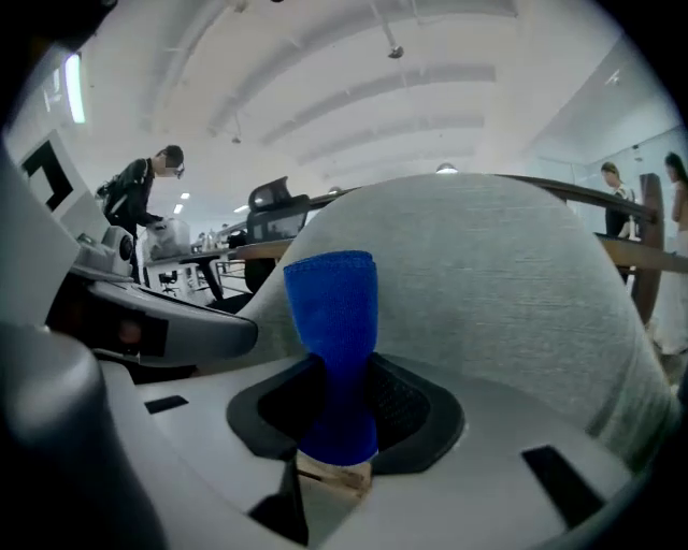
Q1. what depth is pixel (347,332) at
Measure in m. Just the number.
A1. 0.09

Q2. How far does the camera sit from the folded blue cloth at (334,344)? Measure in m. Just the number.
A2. 0.09

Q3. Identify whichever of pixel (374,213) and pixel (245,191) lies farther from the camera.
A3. pixel (245,191)

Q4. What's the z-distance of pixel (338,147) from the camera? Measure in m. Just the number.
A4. 3.90

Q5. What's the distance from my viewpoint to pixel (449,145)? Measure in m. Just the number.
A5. 3.27

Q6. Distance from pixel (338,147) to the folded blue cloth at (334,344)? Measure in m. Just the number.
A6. 5.25

